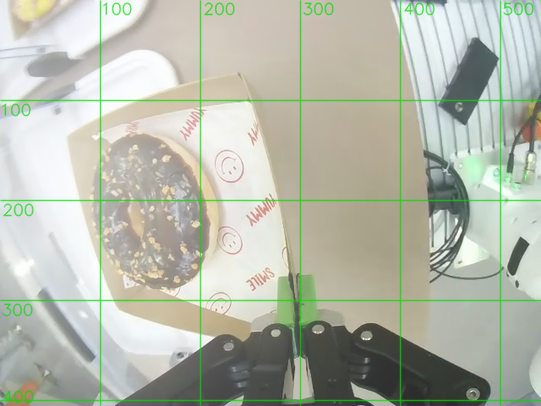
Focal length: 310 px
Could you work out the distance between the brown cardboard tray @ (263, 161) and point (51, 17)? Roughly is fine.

Best guess: 38 centimeters.

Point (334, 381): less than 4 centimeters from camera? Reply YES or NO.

NO

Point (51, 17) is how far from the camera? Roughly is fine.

Roughly 27 centimeters from the viewpoint.

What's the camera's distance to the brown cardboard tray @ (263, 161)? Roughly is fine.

The brown cardboard tray @ (263, 161) sits about 15 centimeters away.

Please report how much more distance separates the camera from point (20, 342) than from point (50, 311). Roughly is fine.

Roughly 195 centimeters.

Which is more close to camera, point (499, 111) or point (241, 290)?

Point (241, 290) is closer to the camera.

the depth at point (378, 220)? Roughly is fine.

38 centimeters, roughly.

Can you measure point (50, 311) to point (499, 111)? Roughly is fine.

Roughly 71 centimeters in a straight line.

